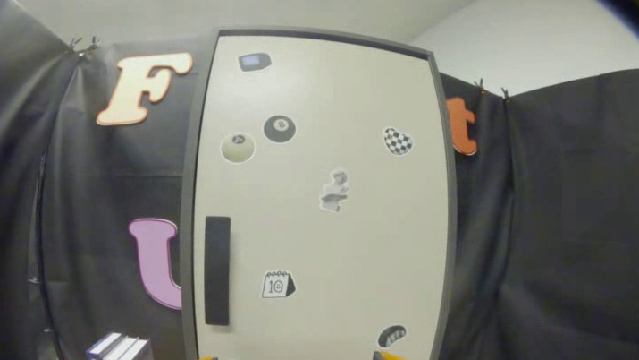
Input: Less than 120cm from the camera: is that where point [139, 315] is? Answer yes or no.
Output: Yes
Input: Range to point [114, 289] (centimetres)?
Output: 64.3cm
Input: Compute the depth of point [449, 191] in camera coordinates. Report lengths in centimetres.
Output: 42.7cm
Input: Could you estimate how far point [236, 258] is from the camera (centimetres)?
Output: 34.7cm
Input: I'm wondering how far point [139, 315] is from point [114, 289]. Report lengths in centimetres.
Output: 11.8cm
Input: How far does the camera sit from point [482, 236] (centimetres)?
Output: 103.3cm
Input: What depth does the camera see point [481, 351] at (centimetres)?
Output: 97.9cm
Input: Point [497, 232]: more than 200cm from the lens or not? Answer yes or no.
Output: No
